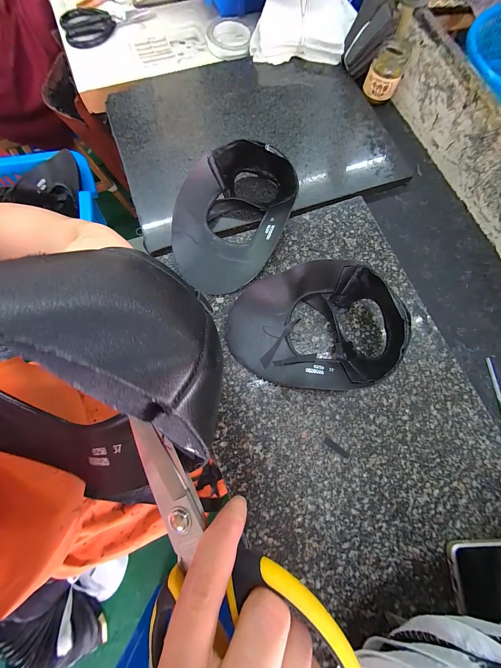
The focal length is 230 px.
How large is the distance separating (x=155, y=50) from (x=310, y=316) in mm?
677

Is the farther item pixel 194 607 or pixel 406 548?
pixel 406 548

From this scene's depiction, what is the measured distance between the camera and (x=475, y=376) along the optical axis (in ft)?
1.116

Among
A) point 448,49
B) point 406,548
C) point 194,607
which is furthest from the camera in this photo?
point 448,49

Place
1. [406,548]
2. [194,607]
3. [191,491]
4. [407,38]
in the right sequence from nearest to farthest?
[194,607] → [191,491] → [406,548] → [407,38]

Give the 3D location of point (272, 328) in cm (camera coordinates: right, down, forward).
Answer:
(2.9, -0.8, 31.2)

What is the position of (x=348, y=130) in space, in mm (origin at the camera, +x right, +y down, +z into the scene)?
(179, -373, 425)

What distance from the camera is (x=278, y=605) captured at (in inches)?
4.21

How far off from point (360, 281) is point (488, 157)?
31.8cm

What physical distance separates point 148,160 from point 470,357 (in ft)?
2.002

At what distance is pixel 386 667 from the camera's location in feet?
0.592

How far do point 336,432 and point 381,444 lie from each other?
5.9 cm

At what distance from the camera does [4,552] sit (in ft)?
0.528

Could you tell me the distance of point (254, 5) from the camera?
51.0cm

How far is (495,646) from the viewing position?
0.154m

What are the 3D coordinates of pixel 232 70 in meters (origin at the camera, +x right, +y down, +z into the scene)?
(-0.036, -0.521, 0.458)

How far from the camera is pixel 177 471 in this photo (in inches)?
5.26

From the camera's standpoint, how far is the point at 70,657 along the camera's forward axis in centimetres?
87.9

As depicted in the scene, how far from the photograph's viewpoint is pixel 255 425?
29.2cm

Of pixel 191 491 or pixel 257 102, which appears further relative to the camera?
pixel 257 102

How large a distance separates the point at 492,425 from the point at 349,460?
0.202 metres

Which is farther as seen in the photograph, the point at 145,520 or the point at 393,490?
the point at 145,520

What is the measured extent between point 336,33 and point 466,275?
513mm
